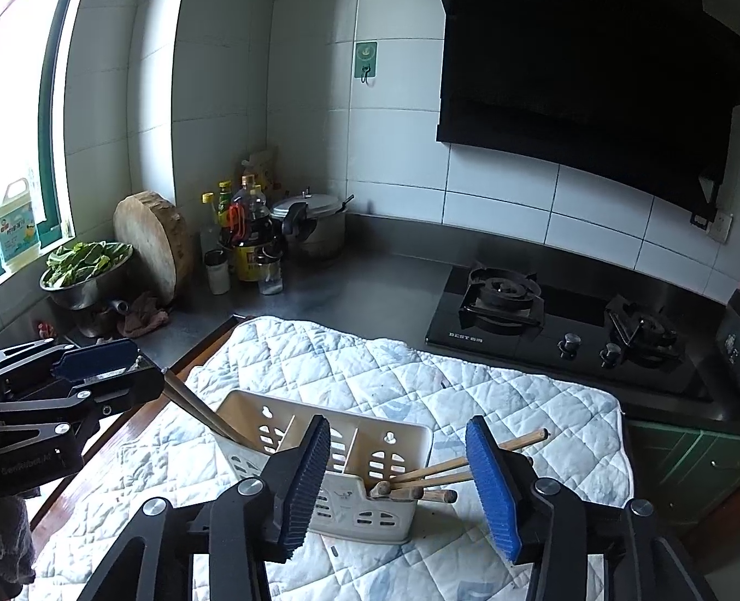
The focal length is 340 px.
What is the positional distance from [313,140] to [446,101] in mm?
473

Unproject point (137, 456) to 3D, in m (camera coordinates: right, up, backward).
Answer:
(-0.335, -0.204, -0.353)

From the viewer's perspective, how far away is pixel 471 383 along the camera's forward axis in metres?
0.522

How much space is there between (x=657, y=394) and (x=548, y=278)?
519 mm

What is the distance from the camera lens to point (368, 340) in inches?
25.09

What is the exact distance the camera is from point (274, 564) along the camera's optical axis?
0.258 m

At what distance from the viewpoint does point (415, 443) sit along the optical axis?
0.279 m

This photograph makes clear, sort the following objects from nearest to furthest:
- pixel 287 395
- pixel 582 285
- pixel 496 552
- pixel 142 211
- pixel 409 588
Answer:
1. pixel 409 588
2. pixel 496 552
3. pixel 287 395
4. pixel 142 211
5. pixel 582 285

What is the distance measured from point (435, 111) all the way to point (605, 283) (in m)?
0.744

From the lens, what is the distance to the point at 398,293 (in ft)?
2.819

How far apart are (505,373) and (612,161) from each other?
2.256 feet

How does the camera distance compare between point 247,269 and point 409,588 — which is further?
point 247,269

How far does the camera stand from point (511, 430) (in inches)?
17.09

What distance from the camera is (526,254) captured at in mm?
950

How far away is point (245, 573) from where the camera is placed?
0.049m

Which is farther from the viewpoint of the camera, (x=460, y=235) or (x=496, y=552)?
(x=460, y=235)

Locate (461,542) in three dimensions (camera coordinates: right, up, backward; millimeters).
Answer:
(97, -262, -287)

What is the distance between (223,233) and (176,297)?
0.219 m

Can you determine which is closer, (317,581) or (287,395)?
(317,581)

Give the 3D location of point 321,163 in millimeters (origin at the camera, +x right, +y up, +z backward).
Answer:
(-171, 473, -1082)

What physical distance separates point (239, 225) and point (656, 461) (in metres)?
1.195

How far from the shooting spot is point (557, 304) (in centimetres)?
84.6

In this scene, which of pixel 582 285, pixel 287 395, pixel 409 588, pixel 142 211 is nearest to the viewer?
pixel 409 588
